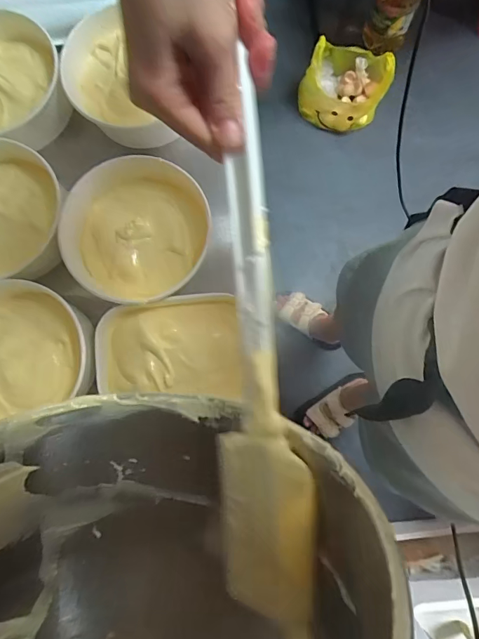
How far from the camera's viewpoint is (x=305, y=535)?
0.781 feet

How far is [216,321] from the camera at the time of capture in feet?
1.494

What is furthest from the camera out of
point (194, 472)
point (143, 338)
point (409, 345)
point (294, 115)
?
point (294, 115)

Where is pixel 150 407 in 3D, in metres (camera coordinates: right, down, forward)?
(-0.060, 0.058, 0.285)

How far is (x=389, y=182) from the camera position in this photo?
1225mm

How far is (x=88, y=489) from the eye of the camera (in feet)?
0.954

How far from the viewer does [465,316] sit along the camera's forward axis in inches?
10.47

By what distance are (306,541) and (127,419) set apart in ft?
0.440

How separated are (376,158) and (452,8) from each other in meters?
0.412

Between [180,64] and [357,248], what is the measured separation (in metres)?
1.157

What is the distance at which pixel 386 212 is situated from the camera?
1.246 m

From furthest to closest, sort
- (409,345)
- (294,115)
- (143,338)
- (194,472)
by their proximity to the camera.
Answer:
(294,115) > (143,338) > (409,345) > (194,472)

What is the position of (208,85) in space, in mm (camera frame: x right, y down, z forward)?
(-15, -117, 196)

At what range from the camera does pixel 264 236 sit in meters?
0.227

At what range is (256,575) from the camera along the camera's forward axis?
266 millimetres

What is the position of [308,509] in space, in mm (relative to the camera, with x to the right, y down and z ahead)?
(39, 104, 236)

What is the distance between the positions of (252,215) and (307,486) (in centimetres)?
15.4

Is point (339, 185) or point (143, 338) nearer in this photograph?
point (143, 338)

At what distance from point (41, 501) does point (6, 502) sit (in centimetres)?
2.2

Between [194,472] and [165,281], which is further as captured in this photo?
[165,281]

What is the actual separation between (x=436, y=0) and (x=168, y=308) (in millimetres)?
1025

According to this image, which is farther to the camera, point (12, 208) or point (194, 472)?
point (12, 208)

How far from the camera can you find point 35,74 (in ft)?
1.561
